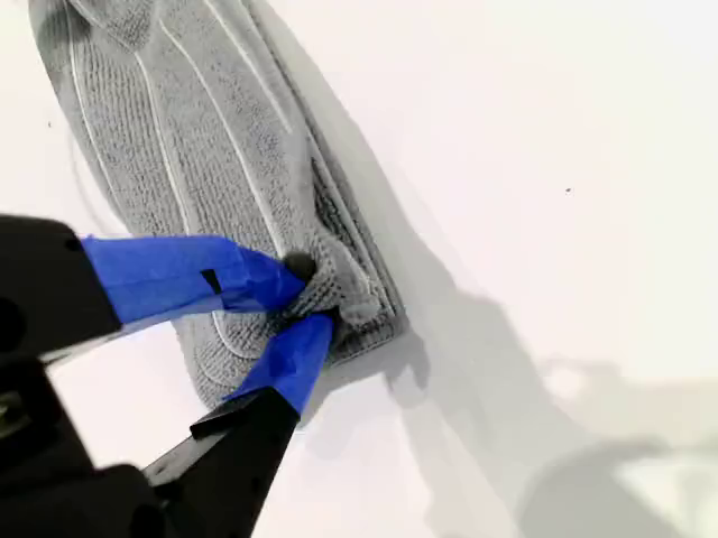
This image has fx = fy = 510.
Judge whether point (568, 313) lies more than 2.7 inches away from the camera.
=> yep
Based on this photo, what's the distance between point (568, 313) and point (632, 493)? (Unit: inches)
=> That's roughly 1.9 inches.
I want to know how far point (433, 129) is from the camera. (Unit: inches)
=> It's 5.4 inches away.
